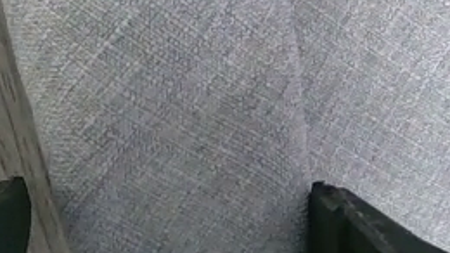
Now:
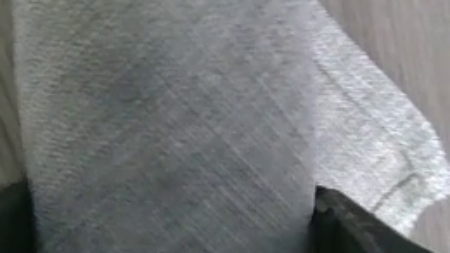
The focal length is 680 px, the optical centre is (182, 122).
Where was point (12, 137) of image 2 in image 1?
hidden
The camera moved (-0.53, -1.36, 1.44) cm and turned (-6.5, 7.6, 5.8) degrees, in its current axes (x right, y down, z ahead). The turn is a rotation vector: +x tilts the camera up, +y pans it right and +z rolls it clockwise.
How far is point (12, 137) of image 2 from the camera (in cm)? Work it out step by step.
Match in image 1: hidden, so can't triangulate
Estimated depth ~ 14.7 cm
